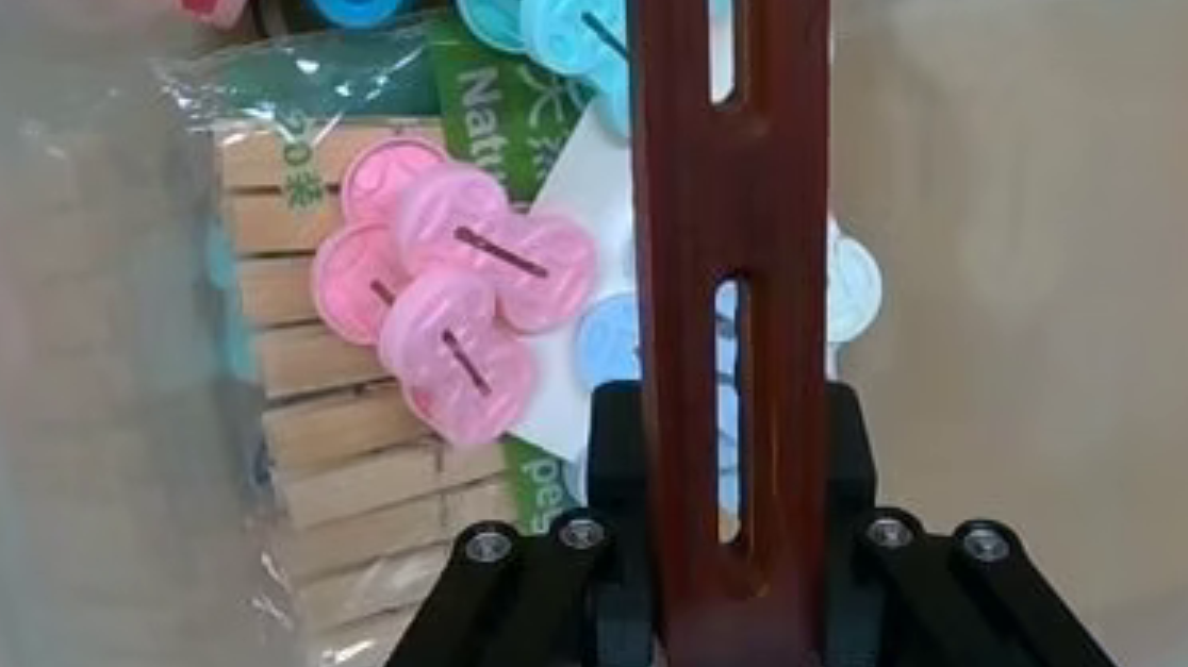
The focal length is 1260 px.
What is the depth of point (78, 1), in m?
0.267
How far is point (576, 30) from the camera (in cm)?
24.5
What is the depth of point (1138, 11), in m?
0.325
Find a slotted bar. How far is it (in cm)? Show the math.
Location: (726, 601)
Endpoints: (633, 103), (825, 103)
Size in pixels = 825 - 633 = 192 px
True size: about 2.2 cm
Distance = focal length * true size / size in pixels = 1260 * 2.2 / 192 = 14.4 cm
